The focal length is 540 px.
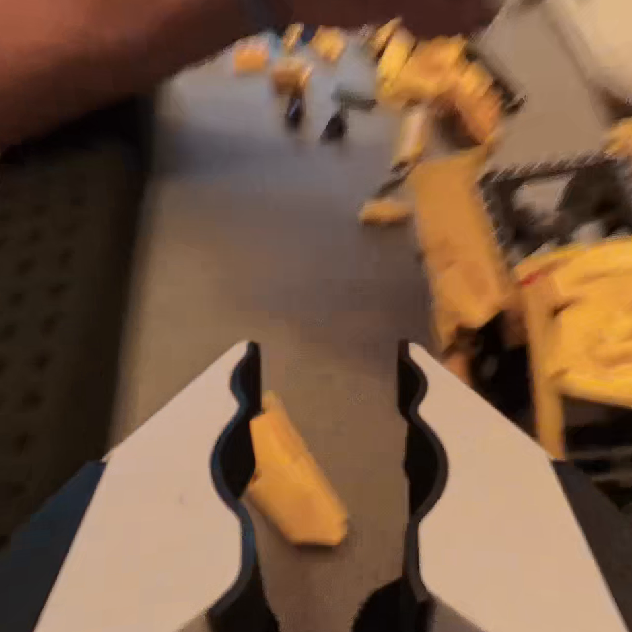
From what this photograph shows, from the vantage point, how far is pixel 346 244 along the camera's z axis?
0.300 meters

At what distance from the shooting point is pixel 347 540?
20.4 centimetres

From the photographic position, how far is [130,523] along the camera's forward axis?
0.078 metres

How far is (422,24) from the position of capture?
0.248 meters

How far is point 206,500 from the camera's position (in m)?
0.082

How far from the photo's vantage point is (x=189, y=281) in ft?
0.997

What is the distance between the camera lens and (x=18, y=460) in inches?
9.04

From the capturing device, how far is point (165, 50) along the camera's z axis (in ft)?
1.002

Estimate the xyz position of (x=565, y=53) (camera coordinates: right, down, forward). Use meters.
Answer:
(0.155, -0.157, 0.363)

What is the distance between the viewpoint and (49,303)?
11.09 inches
